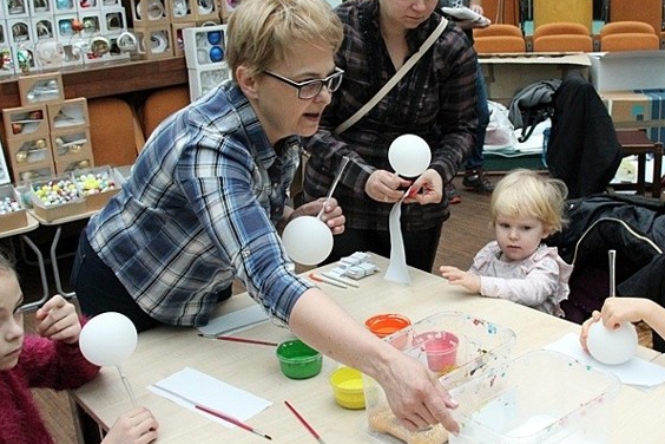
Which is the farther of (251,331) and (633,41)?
(633,41)

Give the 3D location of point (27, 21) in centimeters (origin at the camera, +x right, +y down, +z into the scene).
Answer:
(-165, -109, 471)

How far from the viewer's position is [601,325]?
65.1 inches

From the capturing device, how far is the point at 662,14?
8753mm

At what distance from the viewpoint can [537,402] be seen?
150 cm

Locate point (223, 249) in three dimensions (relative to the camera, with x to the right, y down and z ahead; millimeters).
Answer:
(-193, 49, 1529)

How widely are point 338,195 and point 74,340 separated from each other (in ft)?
2.85

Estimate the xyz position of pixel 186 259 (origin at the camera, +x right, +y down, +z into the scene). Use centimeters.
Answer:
(-30, 7, 176)

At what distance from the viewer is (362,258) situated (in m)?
2.36

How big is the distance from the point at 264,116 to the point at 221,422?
576 mm

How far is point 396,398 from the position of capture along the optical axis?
1305mm

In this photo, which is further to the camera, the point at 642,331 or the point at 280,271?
the point at 642,331

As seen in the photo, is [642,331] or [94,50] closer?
[642,331]

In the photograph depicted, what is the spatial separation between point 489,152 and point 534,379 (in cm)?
422

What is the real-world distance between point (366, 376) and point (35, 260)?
12.1 ft

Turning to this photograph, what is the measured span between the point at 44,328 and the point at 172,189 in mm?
389

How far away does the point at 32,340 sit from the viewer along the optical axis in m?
1.74

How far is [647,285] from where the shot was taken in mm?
1974

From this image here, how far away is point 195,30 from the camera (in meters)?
4.83

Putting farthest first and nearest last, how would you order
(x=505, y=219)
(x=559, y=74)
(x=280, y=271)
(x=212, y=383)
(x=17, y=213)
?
1. (x=559, y=74)
2. (x=17, y=213)
3. (x=505, y=219)
4. (x=212, y=383)
5. (x=280, y=271)

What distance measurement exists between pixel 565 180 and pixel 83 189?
2363mm

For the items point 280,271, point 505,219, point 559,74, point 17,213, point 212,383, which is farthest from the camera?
point 559,74

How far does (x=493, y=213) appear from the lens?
2341 mm
